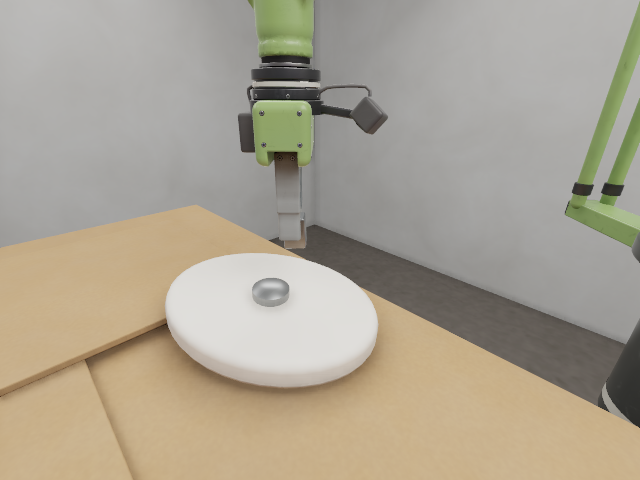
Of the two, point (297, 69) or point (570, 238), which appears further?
point (570, 238)

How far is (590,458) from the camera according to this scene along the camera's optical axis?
25.3 centimetres

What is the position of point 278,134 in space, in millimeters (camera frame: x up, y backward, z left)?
(86, -260, 34)

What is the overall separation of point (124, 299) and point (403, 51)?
2017 millimetres

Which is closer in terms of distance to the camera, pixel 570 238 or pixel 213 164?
pixel 570 238

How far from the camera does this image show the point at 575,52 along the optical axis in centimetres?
134.7

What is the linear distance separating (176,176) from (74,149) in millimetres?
497

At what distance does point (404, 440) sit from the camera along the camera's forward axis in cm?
26.5

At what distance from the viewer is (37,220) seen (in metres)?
1.512

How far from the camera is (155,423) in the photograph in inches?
10.93

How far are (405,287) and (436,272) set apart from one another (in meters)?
0.313

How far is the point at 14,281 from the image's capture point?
1.523ft

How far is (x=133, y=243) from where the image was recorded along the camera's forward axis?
58.8cm

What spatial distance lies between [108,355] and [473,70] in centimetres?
192.6

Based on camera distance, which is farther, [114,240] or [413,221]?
[413,221]

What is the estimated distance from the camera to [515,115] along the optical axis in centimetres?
156.3

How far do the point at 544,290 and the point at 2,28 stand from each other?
8.956 feet

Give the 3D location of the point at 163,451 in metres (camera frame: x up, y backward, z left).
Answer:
(-0.170, -0.256, 0.126)

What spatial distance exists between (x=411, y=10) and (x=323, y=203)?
4.740 ft

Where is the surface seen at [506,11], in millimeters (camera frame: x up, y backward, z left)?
(1060, -1473, -865)

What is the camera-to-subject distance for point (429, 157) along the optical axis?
6.358ft

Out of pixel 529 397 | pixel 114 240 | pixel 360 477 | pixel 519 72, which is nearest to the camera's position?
pixel 360 477

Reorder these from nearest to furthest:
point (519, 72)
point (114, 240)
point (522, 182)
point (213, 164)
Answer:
point (114, 240), point (519, 72), point (522, 182), point (213, 164)
